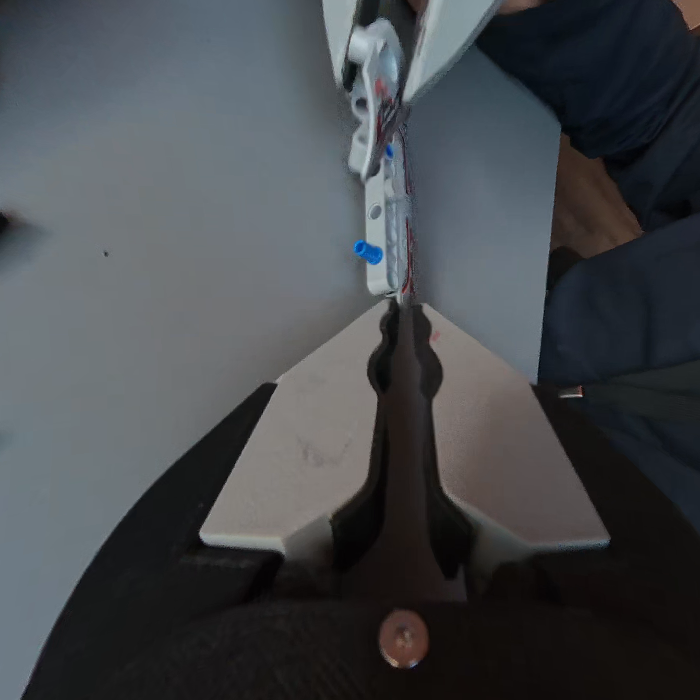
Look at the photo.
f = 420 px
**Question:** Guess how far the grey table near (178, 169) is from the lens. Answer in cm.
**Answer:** around 12.6 cm

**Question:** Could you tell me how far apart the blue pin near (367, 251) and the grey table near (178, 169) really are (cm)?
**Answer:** around 5.7 cm

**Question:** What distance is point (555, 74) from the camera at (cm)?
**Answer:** around 24.8 cm

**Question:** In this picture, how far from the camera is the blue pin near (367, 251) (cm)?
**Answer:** around 13.1 cm

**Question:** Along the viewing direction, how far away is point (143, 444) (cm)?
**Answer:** around 11.0 cm

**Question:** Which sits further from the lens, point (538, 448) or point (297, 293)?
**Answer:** point (297, 293)

